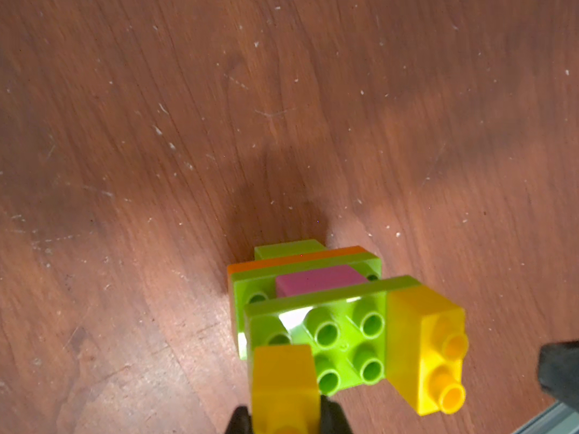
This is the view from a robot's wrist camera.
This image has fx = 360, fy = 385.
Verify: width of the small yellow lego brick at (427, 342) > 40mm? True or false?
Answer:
false
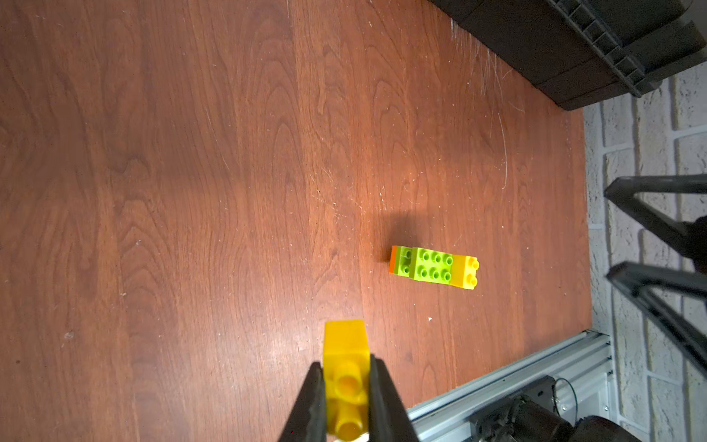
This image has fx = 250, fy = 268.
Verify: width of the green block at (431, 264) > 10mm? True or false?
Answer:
true
